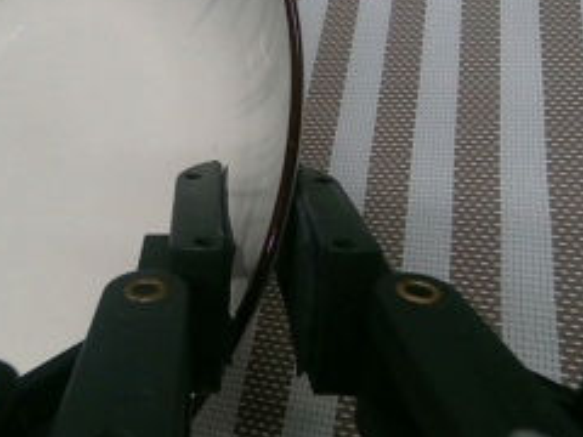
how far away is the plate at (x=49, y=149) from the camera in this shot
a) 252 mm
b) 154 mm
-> b)
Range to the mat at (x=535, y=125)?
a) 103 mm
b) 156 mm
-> b)
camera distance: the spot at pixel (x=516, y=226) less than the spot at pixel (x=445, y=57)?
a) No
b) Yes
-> b)
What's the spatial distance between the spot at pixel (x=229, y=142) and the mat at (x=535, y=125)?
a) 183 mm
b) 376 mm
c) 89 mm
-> c)
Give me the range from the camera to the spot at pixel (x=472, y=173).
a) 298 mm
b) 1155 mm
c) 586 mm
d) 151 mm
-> d)
